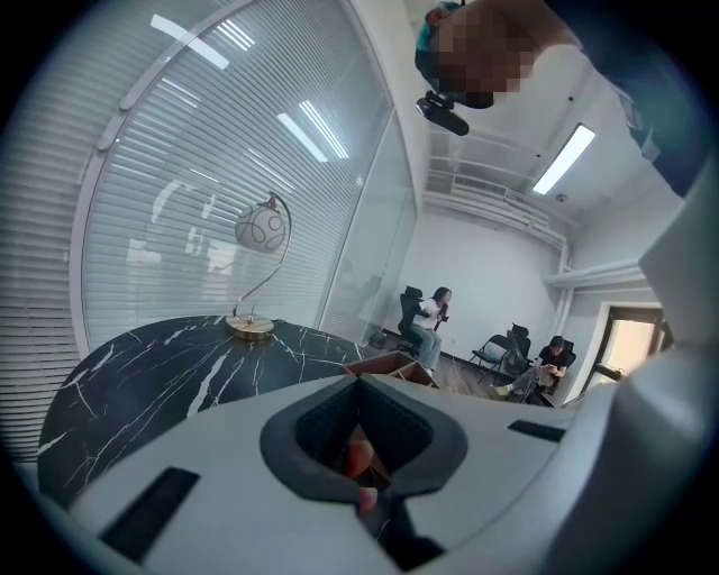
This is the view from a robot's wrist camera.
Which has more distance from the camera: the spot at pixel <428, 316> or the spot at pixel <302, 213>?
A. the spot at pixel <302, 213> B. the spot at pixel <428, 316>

B

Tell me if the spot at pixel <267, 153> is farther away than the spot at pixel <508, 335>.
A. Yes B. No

B

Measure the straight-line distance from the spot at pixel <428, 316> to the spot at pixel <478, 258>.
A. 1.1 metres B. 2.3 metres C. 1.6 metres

C

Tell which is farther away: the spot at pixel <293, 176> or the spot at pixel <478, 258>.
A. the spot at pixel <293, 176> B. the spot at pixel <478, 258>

B

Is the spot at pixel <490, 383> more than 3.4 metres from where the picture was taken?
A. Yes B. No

B

